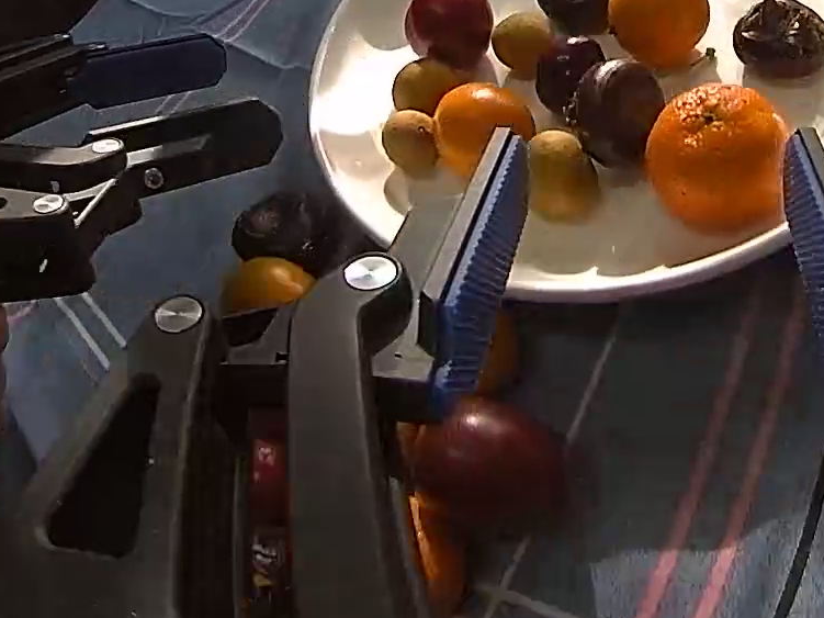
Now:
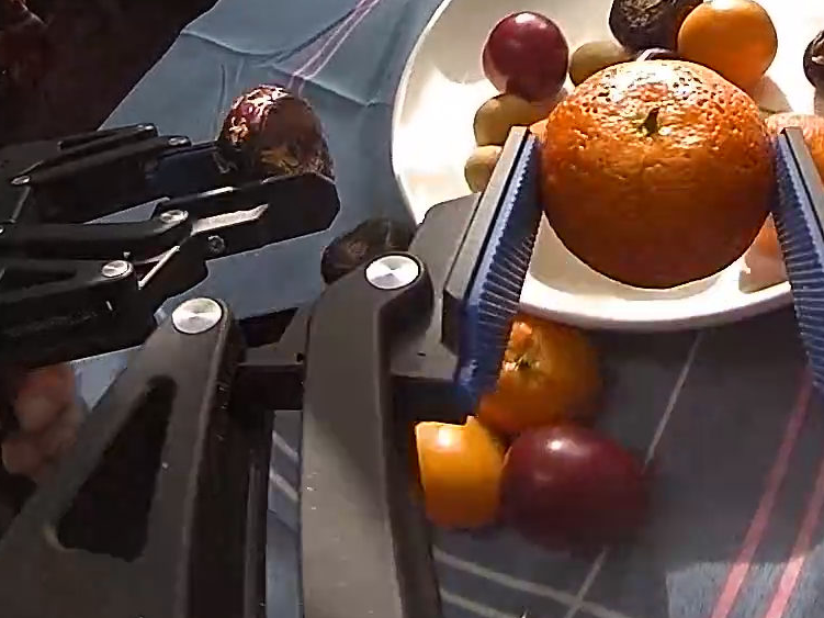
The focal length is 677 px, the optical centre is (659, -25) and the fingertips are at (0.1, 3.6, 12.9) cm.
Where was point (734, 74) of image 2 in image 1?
[664, 46]
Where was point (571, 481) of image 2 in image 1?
[487, 459]
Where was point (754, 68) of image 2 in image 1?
[684, 41]
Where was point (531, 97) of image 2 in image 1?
[454, 64]
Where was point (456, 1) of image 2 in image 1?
out of view
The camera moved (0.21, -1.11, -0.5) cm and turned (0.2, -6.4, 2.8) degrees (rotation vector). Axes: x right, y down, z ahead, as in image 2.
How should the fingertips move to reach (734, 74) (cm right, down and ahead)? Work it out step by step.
Match in image 1: (664, 46)
Lens distortion: small
Without the rotation = (664, 46) rotated by (-0.2, 6.4, -2.8) degrees = (744, 47)
Shift in y = 47 - 74 = -27 px
Pixels from centre = 47 - (-25) = 72 px
Depth = (focal length * move down - pixels from centre * move ahead) / shift = (677 * (-1.11) - 72 * (-0.5)) / (-27) = (-751.47 - (-36)) / (-27) = -715.47 / (-27) = 26.5 cm
Right of the camera = (x - centre x) * depth / focal length = (734 - 659) * 26.5 / 677 = 2.9 cm
Down from the camera = (y - centre y) * depth / focal length = (74 - (-25)) * 26.5 / 677 = 3.9 cm
Offset = (right, down, depth) - fingertips = (2.9, 3.9, 26.5) - (0.1, 3.6, 12.9) = (2.8, 0.3, 13.6) cm
Between the fingers? no
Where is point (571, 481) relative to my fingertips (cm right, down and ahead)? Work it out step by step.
Match in image 1: (487, 459)
Lens distortion: too large to triangulate
Estimated depth ~ 13.7 cm
Right of the camera ~ -2.3 cm
Down from the camera ~ 13.0 cm
Offset = (right, down, depth) - fingertips = (-2.3, 13.0, 13.7) - (0.1, 3.6, 12.9) = (-2.4, 9.4, 0.8) cm
Between the fingers? no
